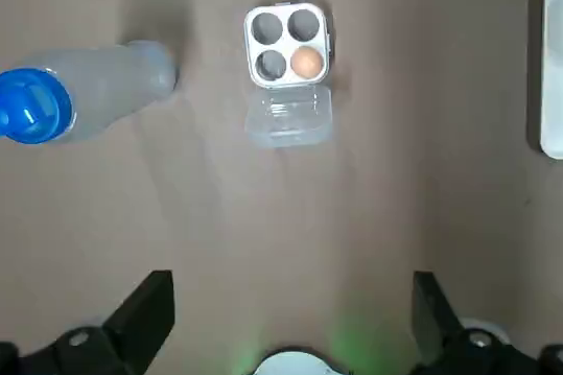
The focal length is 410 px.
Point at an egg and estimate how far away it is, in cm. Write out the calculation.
Position in the image: (307, 64)
Edges: (292, 55), (321, 69)
Size in the image = √((321 - 292)² + (69 - 55)²) = 32 px
True size ≈ 4.1 cm
Depth = focal length × true size / size in the image = 410 × 4.1 / 32 = 52.5 cm
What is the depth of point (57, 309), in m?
0.679
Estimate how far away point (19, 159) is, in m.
0.603
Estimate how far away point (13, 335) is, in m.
0.694
